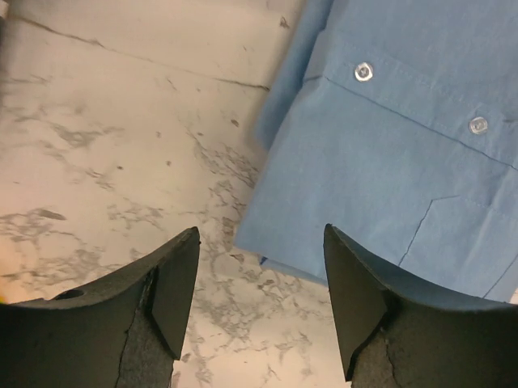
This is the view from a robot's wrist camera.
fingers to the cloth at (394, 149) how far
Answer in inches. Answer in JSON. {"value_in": 4.6}
